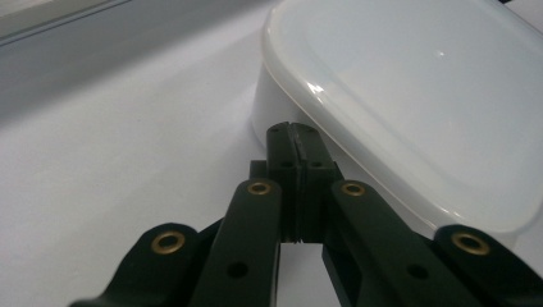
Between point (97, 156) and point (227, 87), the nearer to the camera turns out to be point (97, 156).
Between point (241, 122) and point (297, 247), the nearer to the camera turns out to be point (297, 247).
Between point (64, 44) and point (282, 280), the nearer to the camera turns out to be point (282, 280).
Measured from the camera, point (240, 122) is 15.5 cm away.
